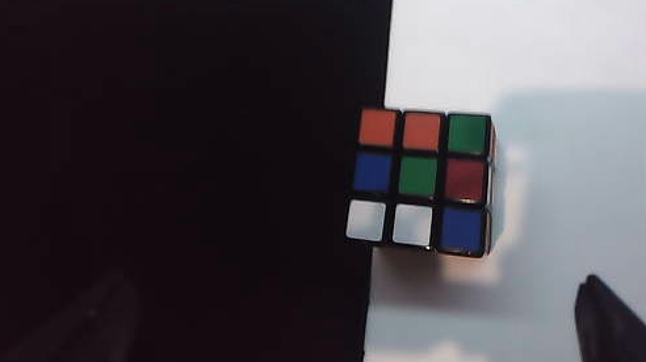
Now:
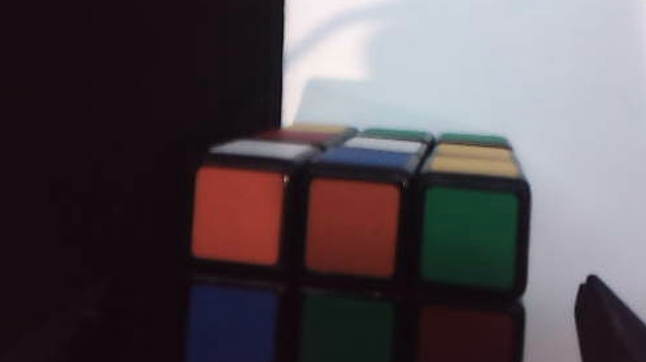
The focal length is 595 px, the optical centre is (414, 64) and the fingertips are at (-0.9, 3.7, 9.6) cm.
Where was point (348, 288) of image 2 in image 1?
[419, 154]
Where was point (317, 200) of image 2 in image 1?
[408, 121]
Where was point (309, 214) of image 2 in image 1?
[405, 126]
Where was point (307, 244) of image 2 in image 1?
[404, 137]
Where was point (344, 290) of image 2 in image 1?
[418, 155]
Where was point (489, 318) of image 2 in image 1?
[474, 163]
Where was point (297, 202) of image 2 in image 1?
[400, 122]
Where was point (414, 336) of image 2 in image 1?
[445, 172]
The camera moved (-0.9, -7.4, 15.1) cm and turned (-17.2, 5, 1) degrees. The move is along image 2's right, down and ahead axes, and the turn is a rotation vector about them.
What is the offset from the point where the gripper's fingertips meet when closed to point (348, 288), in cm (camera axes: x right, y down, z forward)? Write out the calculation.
In image 1: (419, 154)
Lens distortion: small
With the camera's turn undone = (419, 154) rotated by (17.2, -5, -1) degrees = (367, -26)
Parallax in y = -26 - 288 = -314 px
Pixels from centre = -26 - 64 = -90 px
Depth = (focal length · move down - pixels from centre · move ahead) / parallax = (595 · (-7.4) - (-90) · 15.1) / (-314) = (-4403 - (-1359)) / (-314) = -3044 / (-314) = 9.7 cm
Right of the camera = (x - centre x) · depth / focal length = (348 - 414) · 9.7 / 595 = -1.1 cm
Down from the camera = (y - centre y) · depth / focal length = (288 - 64) · 9.7 / 595 = 3.7 cm
From the fingertips = (right, down, depth) - fingertips = (-1.1, 3.7, 9.7) - (-0.9, 3.7, 9.6) = (-0.2, 0.0, 0.1) cm
Between the fingers? yes
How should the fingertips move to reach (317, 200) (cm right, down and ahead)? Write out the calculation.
In image 1: (408, 121)
Lens distortion: small
With the camera's turn undone = (408, 121) rotated by (17.2, -5, -1) degrees = (354, -59)
Parallax in y = -59 - 200 = -259 px
Pixels from centre = -59 - 64 = -123 px
Depth = (focal length · move down - pixels from centre · move ahead) / parallax = (595 · (-7.4) - (-123) · 15.1) / (-259) = (-4403 - (-1857.3)) / (-259) = -2545.7 / (-259) = 9.8 cm
Right of the camera = (x - centre x) · depth / focal length = (317 - 414) · 9.8 / 595 = -1.6 cm
Down from the camera = (y - centre y) · depth / focal length = (200 - 64) · 9.8 / 595 = 2.2 cm
From the fingertips = (right, down, depth) - fingertips = (-1.6, 2.2, 9.8) - (-0.9, 3.7, 9.6) = (-0.7, -1.5, 0.2) cm
Between the fingers? maybe
